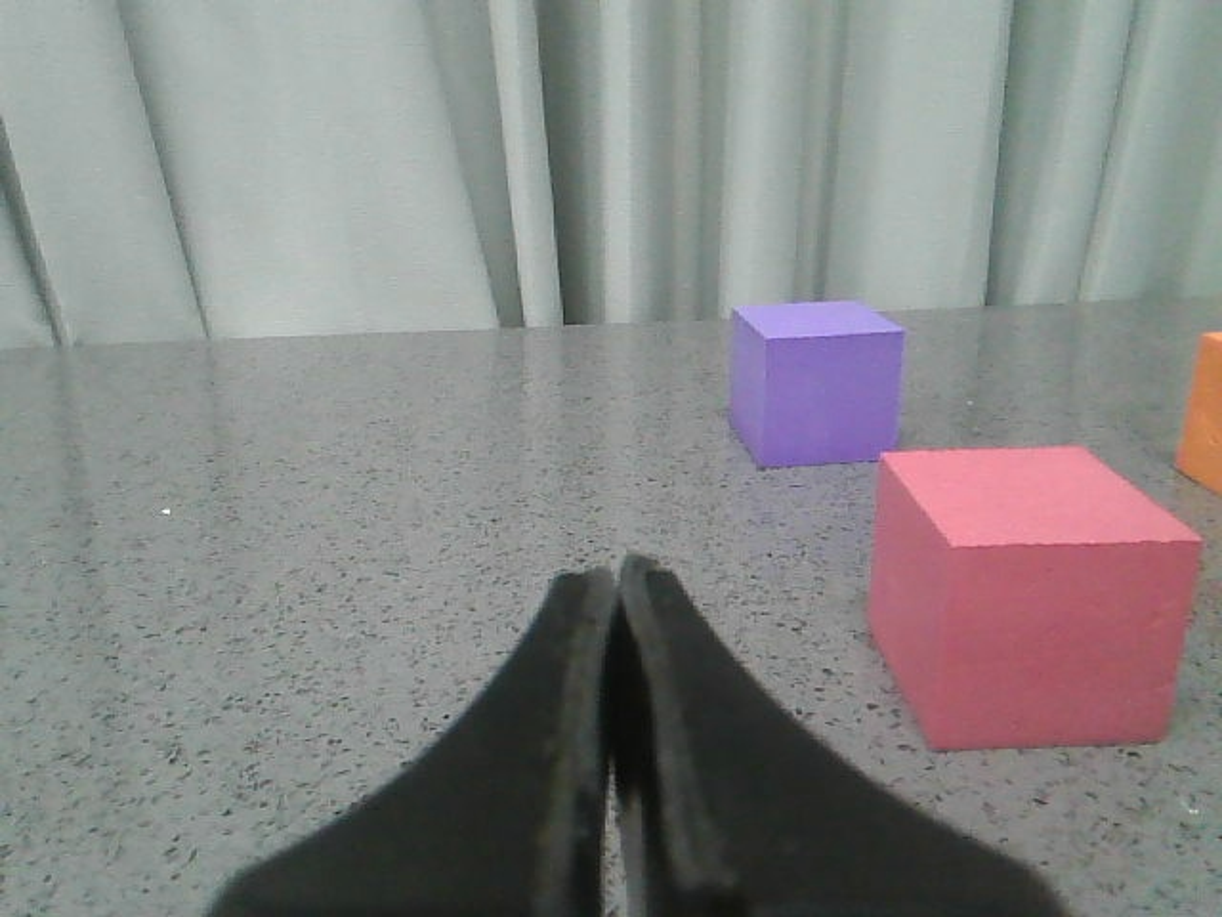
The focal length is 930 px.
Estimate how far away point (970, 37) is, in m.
0.62
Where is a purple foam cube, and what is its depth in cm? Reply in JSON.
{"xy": [816, 379], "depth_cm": 40.0}
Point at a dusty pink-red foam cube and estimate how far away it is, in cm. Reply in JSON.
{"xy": [1026, 595], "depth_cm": 22.5}
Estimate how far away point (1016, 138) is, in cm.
66.0
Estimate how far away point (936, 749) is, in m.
0.24
